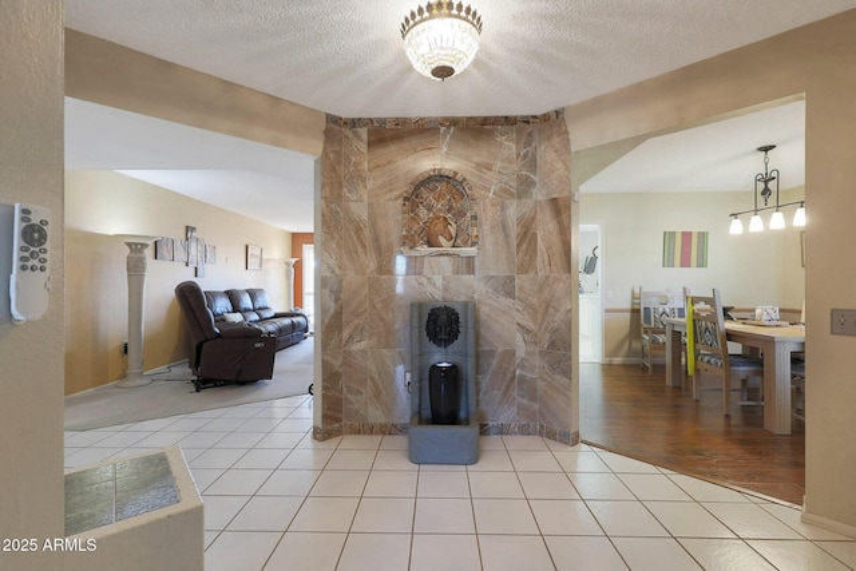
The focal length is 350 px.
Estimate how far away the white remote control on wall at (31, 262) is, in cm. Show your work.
Endpoints: (29, 204), (29, 322)
True size ≈ 21.4 cm
Size in pixels = 322 - 204 = 118 px
Depth = focal length * true size / size in pixels = 350 * 21.4 / 118 = 63.5 cm
